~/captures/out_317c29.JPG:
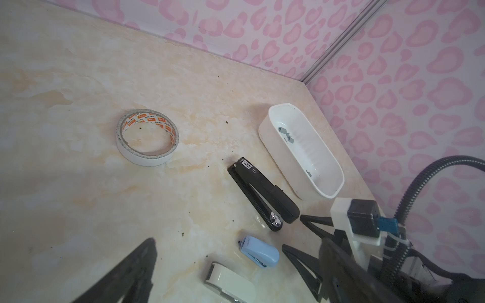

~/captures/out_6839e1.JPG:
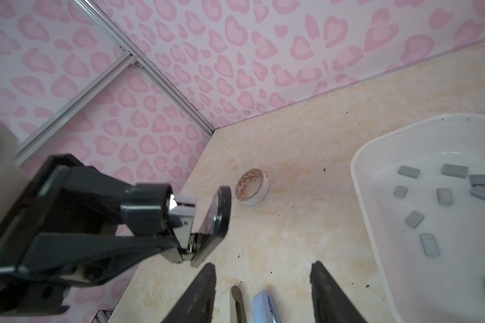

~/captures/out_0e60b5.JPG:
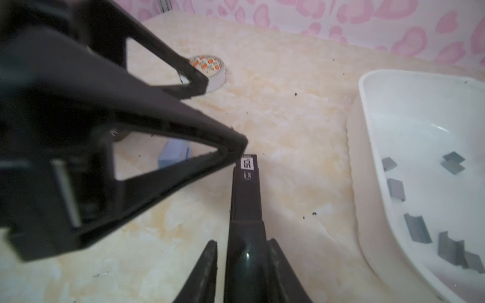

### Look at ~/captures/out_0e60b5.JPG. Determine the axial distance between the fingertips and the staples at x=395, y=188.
0.089 meters

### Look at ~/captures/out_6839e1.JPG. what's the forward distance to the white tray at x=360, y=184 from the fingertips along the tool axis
0.164 meters

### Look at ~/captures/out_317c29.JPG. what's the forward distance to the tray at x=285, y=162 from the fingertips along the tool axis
0.291 meters

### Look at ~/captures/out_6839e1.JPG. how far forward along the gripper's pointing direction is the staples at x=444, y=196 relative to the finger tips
0.137 meters

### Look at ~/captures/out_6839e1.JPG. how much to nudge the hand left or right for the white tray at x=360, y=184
right 0.144 meters

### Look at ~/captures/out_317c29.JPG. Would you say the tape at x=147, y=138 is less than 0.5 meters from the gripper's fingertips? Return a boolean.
true

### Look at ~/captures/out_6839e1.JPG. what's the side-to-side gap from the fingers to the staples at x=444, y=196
right 0.243 meters

